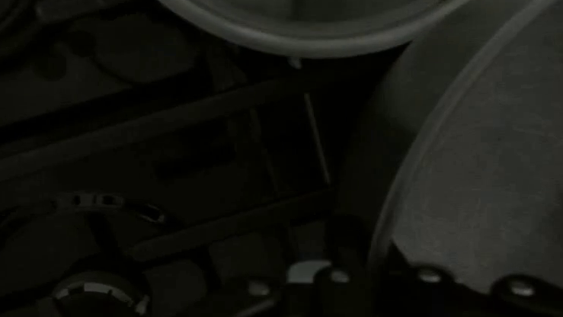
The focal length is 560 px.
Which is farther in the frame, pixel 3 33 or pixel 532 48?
pixel 3 33

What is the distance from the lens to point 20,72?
0.26 metres

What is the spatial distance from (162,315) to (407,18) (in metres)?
0.20

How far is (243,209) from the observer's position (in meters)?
0.24

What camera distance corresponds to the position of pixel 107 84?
0.869 ft

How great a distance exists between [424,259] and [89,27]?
17.9 cm

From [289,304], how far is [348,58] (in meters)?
0.13

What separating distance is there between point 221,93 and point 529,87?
0.367 feet

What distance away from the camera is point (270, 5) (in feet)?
0.70

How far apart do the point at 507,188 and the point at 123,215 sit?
182mm

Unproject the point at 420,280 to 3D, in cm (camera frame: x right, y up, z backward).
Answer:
(3.1, -2.7, -12.6)

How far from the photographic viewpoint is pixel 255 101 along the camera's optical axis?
0.22 m

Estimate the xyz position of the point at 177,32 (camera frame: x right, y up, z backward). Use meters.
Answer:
(-0.048, 0.058, -0.259)

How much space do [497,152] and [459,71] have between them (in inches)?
3.51

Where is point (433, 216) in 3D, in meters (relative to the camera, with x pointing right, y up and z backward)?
(0.056, -0.022, -0.210)

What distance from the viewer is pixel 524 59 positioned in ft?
0.64

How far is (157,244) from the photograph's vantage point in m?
0.23

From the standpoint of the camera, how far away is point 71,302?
27.2 centimetres

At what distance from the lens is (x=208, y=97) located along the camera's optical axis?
22.2cm

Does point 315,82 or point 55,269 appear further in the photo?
point 55,269

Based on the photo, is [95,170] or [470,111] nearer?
[470,111]
